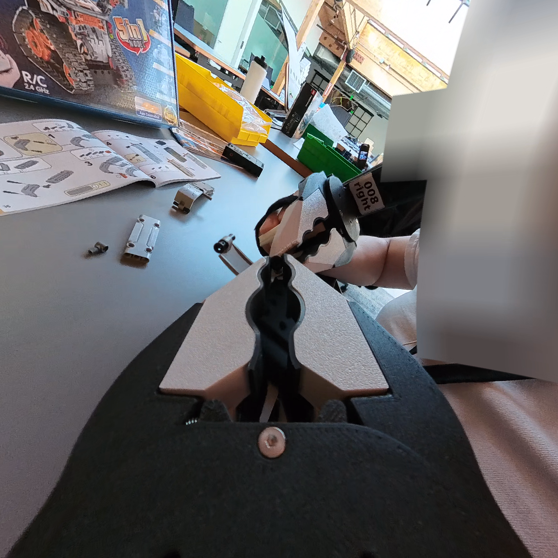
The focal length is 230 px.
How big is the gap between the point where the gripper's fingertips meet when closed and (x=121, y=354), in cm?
13.8

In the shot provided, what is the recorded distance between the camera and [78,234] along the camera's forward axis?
224 millimetres

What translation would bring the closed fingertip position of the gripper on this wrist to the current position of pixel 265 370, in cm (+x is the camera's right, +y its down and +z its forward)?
(-1.2, 9.8, 6.3)

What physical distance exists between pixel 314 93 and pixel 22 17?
1.330 meters

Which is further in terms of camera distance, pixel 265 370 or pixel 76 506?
pixel 265 370

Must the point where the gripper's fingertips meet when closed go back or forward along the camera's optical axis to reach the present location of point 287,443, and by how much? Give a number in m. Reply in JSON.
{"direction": "back", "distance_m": 0.102}

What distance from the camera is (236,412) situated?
0.599 feet

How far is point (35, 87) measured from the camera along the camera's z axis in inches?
11.49

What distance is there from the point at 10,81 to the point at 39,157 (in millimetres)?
113

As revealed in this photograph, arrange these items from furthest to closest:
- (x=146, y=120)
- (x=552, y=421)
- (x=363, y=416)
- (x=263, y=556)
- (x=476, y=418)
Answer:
(x=146, y=120) > (x=476, y=418) > (x=552, y=421) > (x=363, y=416) > (x=263, y=556)

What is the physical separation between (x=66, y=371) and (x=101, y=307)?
5.3cm

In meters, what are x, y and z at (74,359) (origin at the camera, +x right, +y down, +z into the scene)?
(-0.137, 0.054, 0.157)

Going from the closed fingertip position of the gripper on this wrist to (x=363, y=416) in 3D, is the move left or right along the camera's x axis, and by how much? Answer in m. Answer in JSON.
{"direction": "right", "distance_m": 0.022}

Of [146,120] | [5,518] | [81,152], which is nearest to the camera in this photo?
[5,518]

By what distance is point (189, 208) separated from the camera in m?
0.338

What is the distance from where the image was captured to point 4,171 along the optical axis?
22.5cm

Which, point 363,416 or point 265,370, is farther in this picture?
point 265,370

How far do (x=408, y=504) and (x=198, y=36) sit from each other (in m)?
6.836

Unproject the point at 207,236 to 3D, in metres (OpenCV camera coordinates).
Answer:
(-0.100, -0.060, 0.330)

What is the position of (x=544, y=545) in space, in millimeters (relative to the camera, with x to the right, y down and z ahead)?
(136, 136, 120)

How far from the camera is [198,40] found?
99.74 inches

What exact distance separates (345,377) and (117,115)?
0.515 m

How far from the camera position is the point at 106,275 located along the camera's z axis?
0.210 meters

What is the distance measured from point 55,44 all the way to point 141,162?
154mm

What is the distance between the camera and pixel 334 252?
21.0 cm

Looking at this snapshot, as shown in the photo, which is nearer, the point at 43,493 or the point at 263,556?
the point at 263,556

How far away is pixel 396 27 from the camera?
4.770m
